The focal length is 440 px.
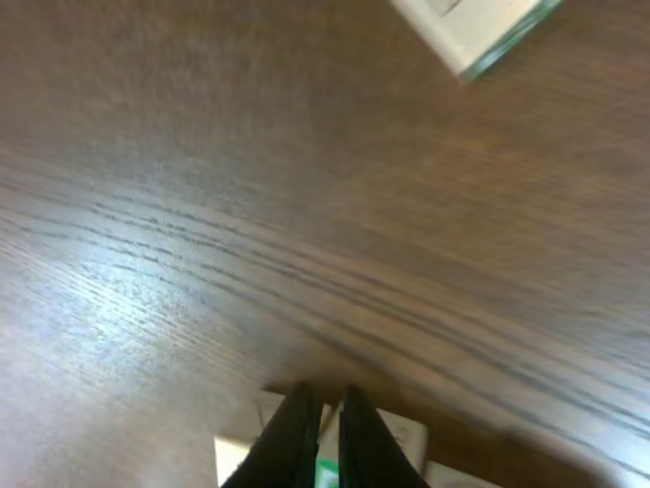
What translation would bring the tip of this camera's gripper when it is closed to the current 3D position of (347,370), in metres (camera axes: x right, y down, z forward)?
(0.008, 0.009, 0.058)

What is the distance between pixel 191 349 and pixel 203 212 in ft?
0.19

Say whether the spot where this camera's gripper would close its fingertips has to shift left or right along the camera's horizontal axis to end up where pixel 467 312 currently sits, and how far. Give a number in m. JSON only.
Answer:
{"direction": "right", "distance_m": 0.044}

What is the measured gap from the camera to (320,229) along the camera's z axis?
0.14 metres

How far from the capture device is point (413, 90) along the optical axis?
12.4 cm

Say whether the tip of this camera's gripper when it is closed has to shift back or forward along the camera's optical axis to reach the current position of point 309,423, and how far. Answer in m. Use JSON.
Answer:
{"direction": "back", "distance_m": 0.020}

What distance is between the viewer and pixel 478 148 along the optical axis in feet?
0.40

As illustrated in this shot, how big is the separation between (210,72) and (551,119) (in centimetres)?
10.4

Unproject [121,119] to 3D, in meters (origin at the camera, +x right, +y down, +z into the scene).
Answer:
(-0.075, -0.045, 0.160)

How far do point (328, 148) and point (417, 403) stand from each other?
0.09 m

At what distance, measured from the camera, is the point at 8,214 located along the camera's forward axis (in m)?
0.19

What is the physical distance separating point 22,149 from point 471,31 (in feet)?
0.59

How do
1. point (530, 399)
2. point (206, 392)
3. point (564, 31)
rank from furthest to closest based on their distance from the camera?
point (206, 392), point (530, 399), point (564, 31)

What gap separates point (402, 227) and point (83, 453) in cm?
19.8

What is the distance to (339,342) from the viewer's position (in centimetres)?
15.1

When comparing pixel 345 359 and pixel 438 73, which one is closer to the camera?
pixel 438 73

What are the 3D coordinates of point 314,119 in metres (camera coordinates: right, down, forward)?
(-0.003, -0.038, 0.136)

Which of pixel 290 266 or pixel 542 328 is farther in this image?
pixel 290 266

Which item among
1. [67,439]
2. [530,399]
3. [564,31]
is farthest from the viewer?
[67,439]

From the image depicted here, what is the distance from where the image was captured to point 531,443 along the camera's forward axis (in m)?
0.14

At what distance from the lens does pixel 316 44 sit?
0.13 m

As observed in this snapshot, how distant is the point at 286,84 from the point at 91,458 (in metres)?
0.20

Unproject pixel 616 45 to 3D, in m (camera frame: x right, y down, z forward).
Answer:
(0.071, -0.048, 0.106)

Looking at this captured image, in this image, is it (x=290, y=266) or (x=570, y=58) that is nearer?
(x=570, y=58)

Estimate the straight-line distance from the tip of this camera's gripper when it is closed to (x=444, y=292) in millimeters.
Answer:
58

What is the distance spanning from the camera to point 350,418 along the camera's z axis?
0.247 ft

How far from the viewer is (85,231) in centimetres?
17.9
